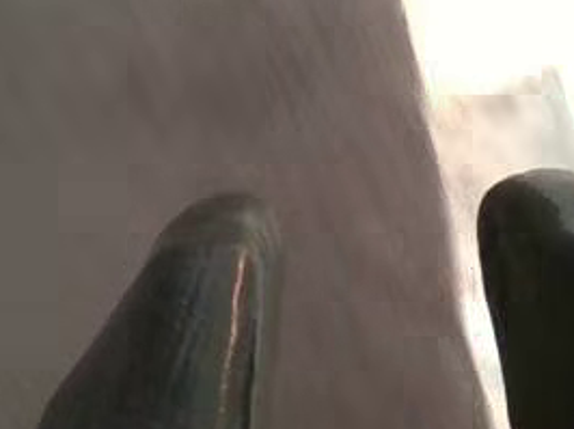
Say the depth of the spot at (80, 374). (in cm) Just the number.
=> 6.7
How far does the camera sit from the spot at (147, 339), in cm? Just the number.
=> 6.6
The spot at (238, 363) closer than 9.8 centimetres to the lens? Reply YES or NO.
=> YES
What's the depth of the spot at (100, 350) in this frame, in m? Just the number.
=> 0.068
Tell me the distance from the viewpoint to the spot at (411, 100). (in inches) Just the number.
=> 7.2
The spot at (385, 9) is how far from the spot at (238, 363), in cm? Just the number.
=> 13.5
